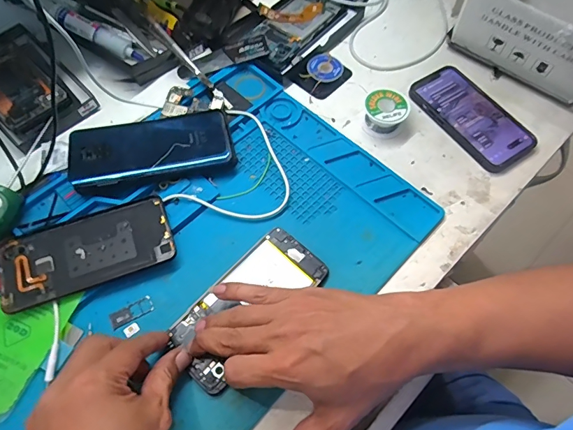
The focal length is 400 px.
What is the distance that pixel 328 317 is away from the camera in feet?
0.992

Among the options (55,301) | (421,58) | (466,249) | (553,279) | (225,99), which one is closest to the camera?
(553,279)

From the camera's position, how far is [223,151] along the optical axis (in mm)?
431

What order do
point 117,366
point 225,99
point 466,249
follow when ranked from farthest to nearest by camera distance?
point 225,99
point 466,249
point 117,366

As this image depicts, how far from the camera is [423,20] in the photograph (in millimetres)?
588

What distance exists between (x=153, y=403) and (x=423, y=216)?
0.308 metres

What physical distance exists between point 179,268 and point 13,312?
148mm

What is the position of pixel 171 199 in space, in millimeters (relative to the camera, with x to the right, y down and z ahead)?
(-120, -16, 420)

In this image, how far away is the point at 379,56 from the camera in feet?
1.796

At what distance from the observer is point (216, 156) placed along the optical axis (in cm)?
42.6

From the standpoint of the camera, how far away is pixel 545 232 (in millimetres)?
1398

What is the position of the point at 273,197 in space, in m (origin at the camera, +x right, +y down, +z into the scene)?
(-0.014, -0.019, 0.436)

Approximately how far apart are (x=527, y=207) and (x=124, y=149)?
1.403 m

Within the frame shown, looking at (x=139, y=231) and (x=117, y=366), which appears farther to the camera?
(x=139, y=231)

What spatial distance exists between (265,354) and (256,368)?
12 millimetres

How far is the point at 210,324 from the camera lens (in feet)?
1.127

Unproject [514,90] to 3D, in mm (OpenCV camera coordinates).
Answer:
(295, -162, 522)

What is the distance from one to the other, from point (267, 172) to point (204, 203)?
8.0 cm

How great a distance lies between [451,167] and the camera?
0.461 meters

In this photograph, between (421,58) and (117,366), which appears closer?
(117,366)

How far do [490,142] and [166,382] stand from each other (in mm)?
420

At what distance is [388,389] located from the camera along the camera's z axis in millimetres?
291

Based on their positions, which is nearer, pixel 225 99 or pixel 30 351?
pixel 30 351
